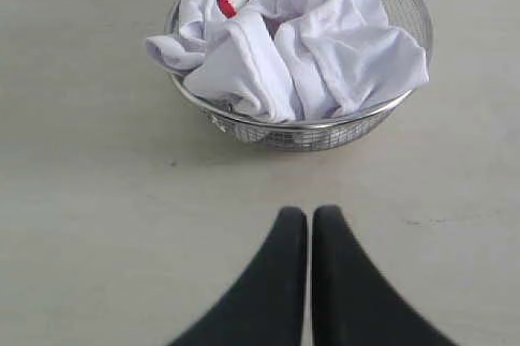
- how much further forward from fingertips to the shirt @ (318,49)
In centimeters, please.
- 23.6 cm
